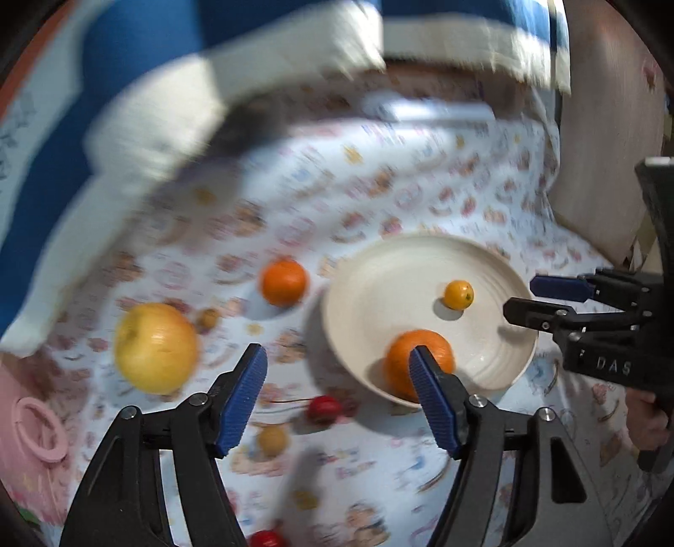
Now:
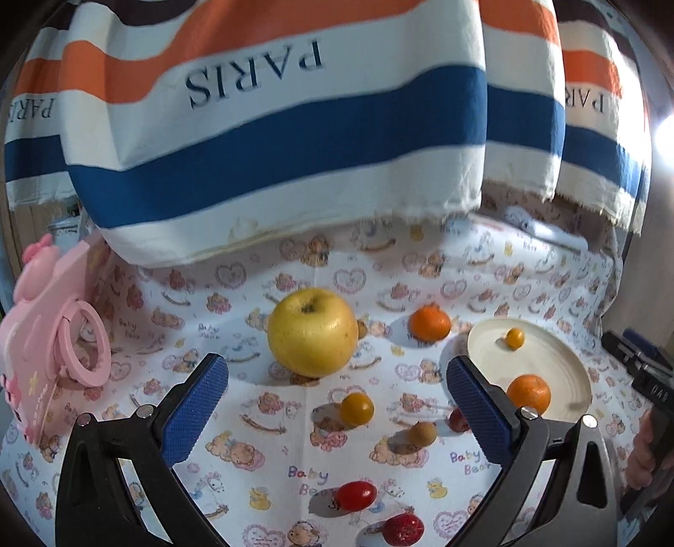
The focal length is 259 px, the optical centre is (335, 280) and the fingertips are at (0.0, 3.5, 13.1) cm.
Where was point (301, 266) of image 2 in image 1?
[126, 285]
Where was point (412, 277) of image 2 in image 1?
[231, 243]
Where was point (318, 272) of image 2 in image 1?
[142, 282]
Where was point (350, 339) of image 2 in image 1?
[173, 350]
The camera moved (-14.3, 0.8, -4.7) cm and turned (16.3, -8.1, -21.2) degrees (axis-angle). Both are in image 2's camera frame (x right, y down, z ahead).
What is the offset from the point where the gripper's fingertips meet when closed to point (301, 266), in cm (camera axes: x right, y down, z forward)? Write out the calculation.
In image 1: (126, 285)
Lens distortion: too large to triangulate
Estimated depth: about 27.4 cm
Right of the camera = (x - centre x) * depth / focal length = (301 - 335) * 27.4 / 259 = -3.6 cm
Down from the camera = (y - centre y) * depth / focal length = (266 - 280) * 27.4 / 259 = -1.5 cm
Offset = (right, down, depth) - fingertips = (-3.6, -1.5, 27.4) - (0.0, 3.5, 13.1) = (-3.6, -5.0, 14.3) cm
Between the fingers? no
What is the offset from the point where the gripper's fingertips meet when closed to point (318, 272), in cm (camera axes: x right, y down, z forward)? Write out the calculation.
In image 1: (142, 282)
Lens distortion: too large to triangulate
Estimated depth: about 27.8 cm
Right of the camera = (x - centre x) * depth / focal length = (318 - 335) * 27.8 / 259 = -1.8 cm
Down from the camera = (y - centre y) * depth / focal length = (272 - 280) * 27.8 / 259 = -0.9 cm
Offset = (right, down, depth) - fingertips = (-1.8, -0.9, 27.8) - (0.0, 3.5, 13.1) = (-1.8, -4.4, 14.7) cm
Between the fingers? no
